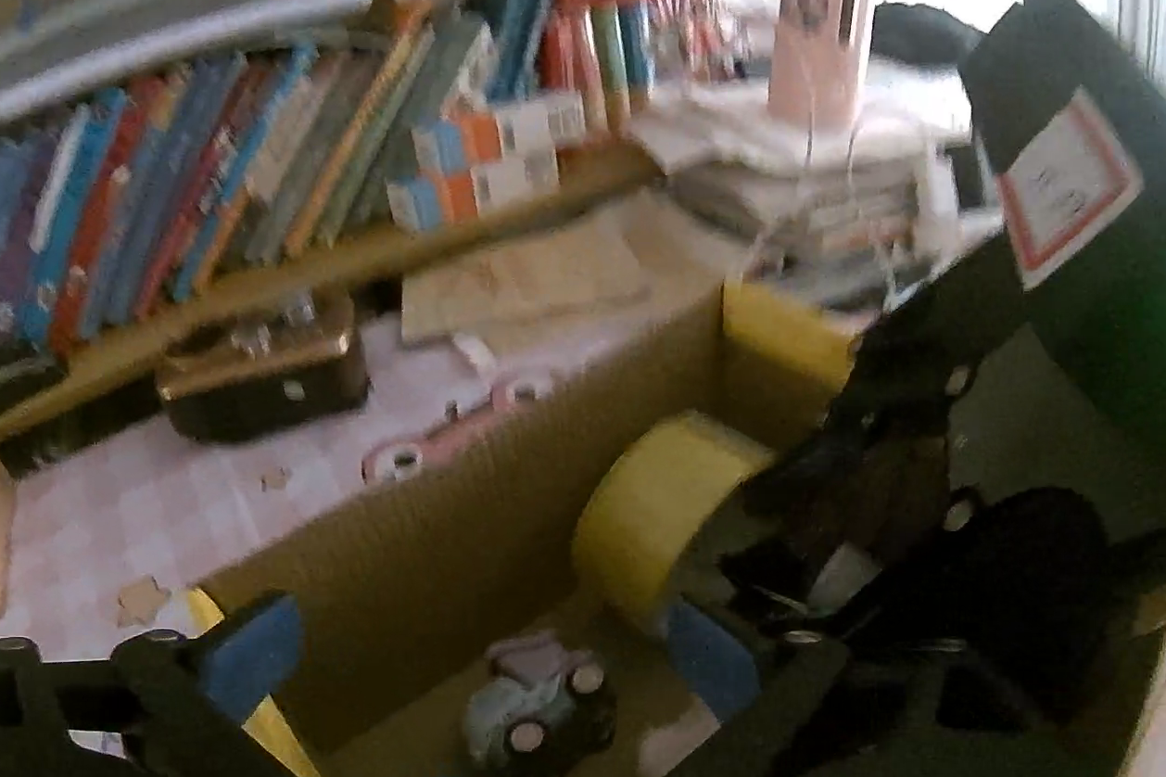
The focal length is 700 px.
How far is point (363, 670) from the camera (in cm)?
24.1
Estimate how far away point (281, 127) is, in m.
0.497
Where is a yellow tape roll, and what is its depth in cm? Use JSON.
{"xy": [662, 490], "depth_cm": 23.9}
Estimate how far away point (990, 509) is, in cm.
11.1
